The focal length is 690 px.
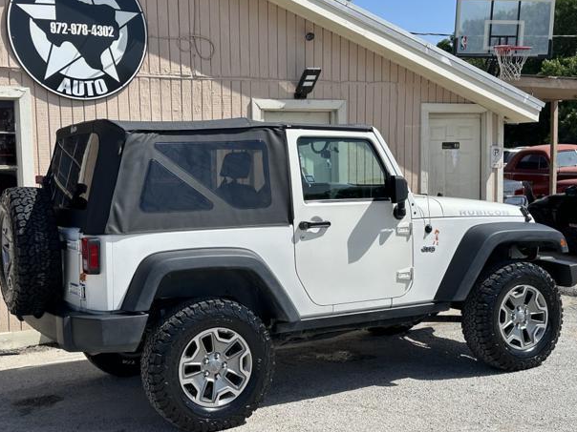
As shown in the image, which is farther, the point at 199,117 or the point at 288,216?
the point at 199,117

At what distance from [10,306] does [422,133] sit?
589cm

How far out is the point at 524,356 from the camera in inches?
218

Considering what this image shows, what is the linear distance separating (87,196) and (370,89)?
5.04 m

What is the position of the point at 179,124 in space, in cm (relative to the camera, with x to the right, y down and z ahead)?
(-71, -60, 451)

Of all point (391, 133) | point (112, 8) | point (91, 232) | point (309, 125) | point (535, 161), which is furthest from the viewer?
point (535, 161)

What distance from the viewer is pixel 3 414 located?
5029 mm

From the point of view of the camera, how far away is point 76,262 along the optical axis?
429 cm

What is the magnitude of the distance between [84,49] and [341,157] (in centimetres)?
345

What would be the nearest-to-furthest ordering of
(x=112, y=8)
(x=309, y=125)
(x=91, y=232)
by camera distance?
(x=91, y=232)
(x=309, y=125)
(x=112, y=8)

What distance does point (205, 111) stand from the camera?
25.3 ft

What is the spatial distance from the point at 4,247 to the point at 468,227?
3.45 metres

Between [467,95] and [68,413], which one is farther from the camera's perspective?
[467,95]

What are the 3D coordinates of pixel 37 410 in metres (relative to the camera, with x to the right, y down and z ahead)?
(-1.85, 1.44, 5.10)

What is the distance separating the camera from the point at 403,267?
5162 millimetres

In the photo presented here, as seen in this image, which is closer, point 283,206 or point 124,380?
point 283,206

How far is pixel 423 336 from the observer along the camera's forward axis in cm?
689

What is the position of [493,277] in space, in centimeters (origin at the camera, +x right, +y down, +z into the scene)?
(160, 48, 542)

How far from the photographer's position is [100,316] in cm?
410

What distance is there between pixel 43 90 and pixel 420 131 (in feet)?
15.1

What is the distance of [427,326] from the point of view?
729 centimetres

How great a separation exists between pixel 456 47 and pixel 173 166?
14182 mm

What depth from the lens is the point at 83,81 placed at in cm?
709
